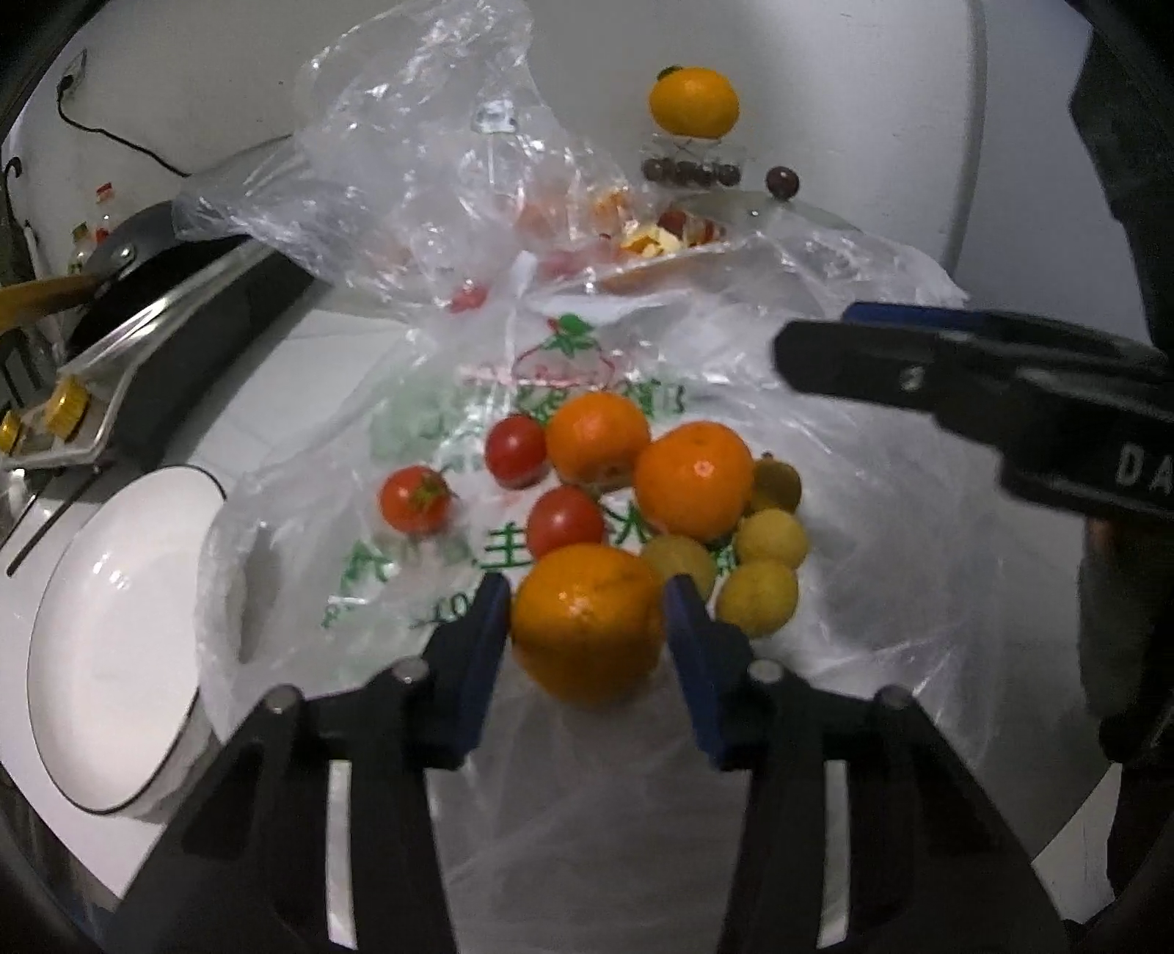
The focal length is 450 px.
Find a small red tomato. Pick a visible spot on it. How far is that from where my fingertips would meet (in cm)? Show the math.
Where the fingertips would meet: pixel (584, 591), depth ≈ 13.1 cm
Small red tomato: pixel (564, 518), depth ≈ 14.8 cm
Ahead = object depth − fingertip depth = 14.8 − 13.1 = 1.7 cm
Right of the fingertips ≈ -0.6 cm
Down from the fingertips ≈ -2.0 cm
Distance = √(ahead² + right² + down²) = √(1.7² + (-0.6)² + (-2.0)²) = 2.7 cm
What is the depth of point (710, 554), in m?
0.158
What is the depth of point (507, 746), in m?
0.114
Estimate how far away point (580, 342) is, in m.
0.206
